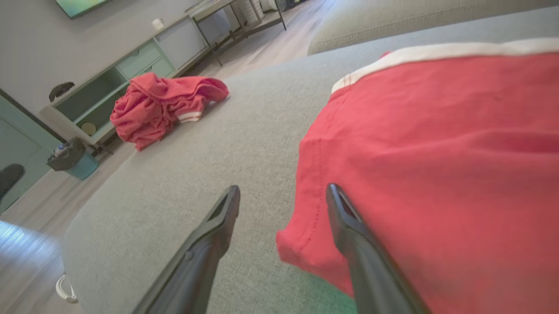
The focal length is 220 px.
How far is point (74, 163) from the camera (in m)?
1.497
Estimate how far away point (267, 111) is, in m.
0.263
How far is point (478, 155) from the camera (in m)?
0.067
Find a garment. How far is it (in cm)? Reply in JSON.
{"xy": [162, 100], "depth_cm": 33.8}
